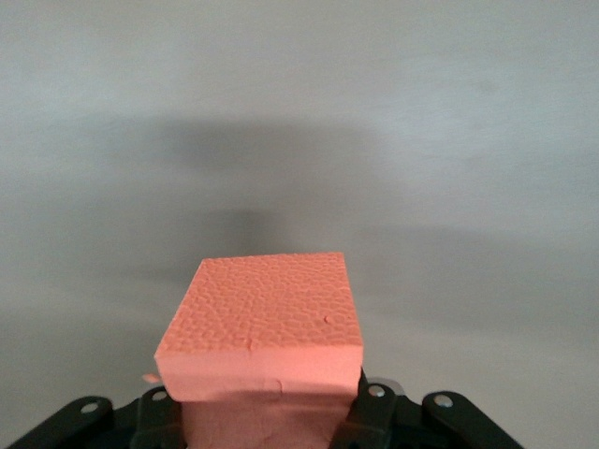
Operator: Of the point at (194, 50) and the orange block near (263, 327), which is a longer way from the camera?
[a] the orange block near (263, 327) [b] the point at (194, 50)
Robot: b
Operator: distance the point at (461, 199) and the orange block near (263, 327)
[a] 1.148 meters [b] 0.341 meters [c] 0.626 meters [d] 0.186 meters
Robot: d
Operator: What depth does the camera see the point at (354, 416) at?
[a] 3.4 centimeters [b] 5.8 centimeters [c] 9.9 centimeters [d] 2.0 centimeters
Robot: c
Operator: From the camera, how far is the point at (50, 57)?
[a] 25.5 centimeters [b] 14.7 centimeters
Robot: a
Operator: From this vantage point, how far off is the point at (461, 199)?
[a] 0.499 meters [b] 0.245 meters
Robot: b
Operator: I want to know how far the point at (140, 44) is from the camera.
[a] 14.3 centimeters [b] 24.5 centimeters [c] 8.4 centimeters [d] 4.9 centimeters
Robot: b
